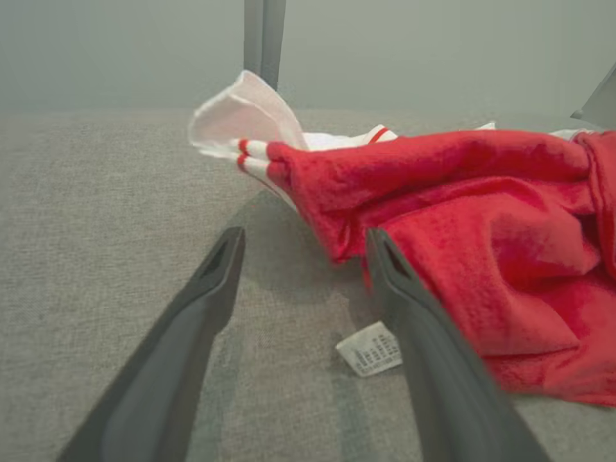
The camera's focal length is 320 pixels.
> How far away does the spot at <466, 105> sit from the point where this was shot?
~777 millimetres
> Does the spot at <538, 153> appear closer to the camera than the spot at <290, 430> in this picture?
no
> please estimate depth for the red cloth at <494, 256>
~120 millimetres
